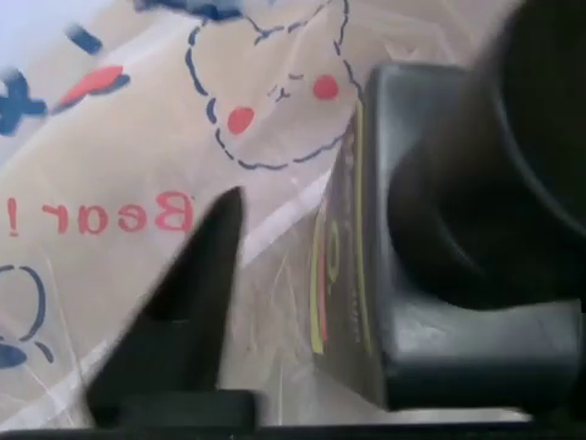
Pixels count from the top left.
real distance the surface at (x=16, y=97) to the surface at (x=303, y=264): 118 mm
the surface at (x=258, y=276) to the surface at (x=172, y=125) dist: 68 mm
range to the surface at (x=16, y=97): 142 mm
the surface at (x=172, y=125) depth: 159 mm
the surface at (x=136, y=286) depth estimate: 156 mm
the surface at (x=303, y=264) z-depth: 165 mm
